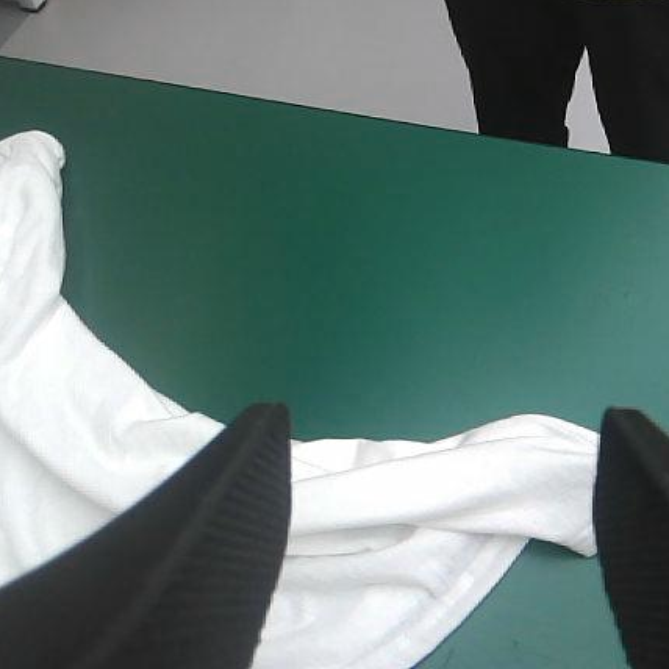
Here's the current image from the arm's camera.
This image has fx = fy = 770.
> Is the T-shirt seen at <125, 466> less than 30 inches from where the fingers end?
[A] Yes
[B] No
[A]
